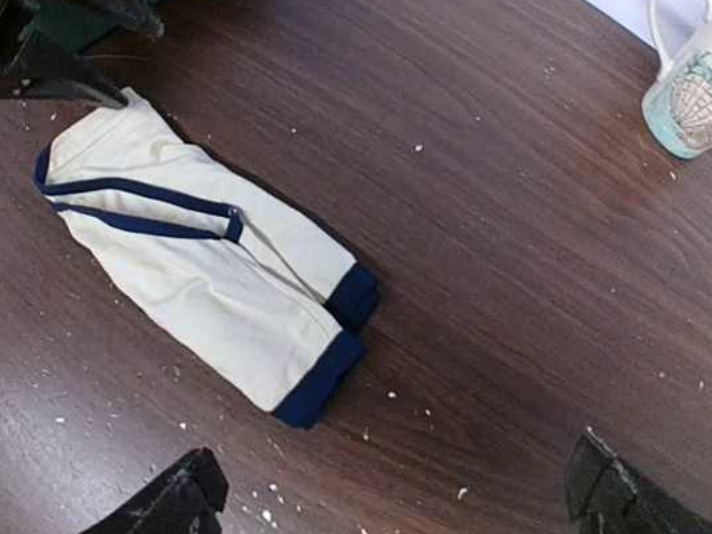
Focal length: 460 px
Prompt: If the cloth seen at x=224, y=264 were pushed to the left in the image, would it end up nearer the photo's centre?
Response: No

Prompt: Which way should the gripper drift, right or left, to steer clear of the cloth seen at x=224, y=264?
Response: Right

